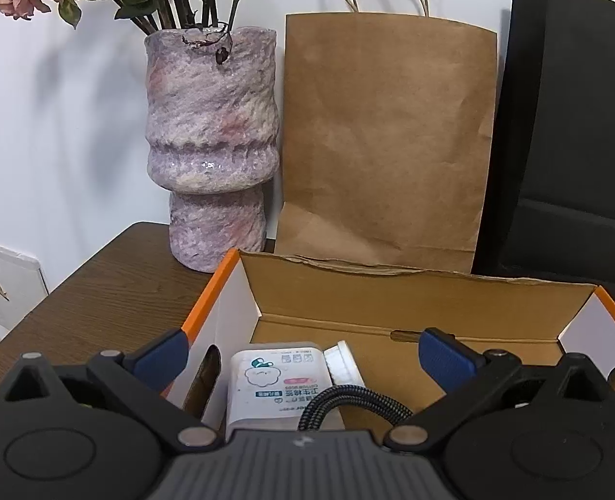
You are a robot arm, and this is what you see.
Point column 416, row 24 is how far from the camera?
The depth is 10.5 in.
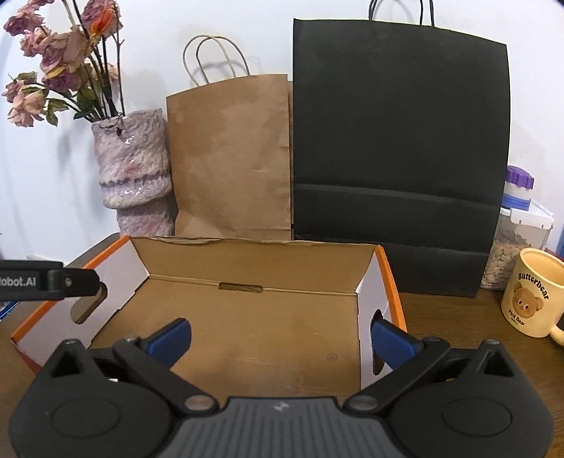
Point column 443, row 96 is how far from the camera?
The depth is 9.3 in.
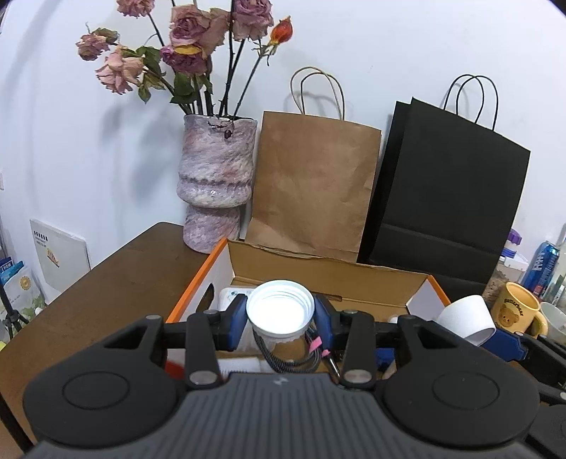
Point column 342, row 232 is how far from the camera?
The depth is 17.5 in.
